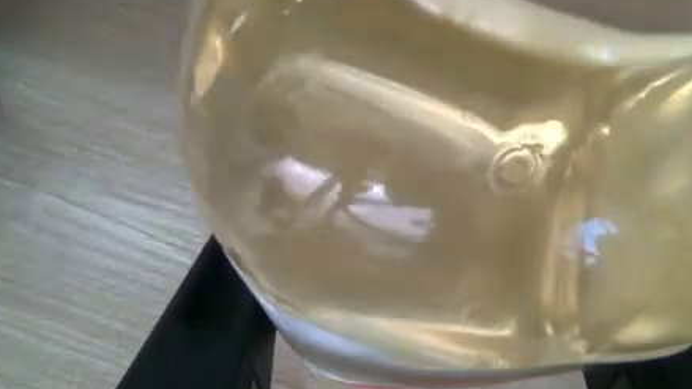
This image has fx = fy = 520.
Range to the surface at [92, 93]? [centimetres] 24.9 centimetres
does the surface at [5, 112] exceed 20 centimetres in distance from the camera yes
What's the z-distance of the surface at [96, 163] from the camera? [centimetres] 23.1 centimetres
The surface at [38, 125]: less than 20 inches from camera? yes
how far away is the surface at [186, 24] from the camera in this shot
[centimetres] 27.1 centimetres
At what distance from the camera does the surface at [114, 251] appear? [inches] 8.3 inches
